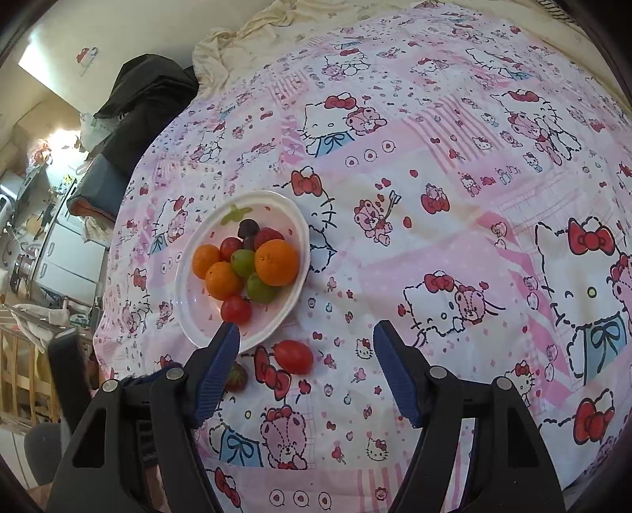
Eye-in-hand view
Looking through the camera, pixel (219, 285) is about 25.3 centimetres away.
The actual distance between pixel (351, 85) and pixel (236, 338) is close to 39.0 centimetres.
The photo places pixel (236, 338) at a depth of 10.9 centimetres.
